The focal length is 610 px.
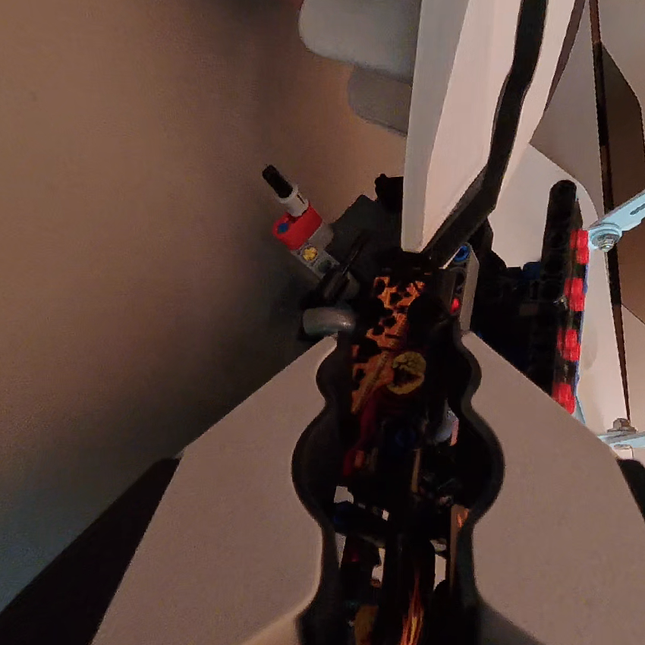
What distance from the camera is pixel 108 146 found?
19.0cm

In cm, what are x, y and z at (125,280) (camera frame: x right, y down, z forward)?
(-5.3, -1.0, 18.1)

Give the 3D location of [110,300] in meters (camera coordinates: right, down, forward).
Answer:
(-0.056, -0.004, 0.177)

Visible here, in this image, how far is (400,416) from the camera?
14.0 centimetres

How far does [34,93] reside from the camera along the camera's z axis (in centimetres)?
17.9

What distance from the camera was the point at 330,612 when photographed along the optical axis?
2.81 inches

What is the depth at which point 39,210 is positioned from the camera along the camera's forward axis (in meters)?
0.171

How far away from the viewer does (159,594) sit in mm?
72

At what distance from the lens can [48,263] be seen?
169mm

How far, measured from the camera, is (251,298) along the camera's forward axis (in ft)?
0.686

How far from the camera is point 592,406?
13.96 inches
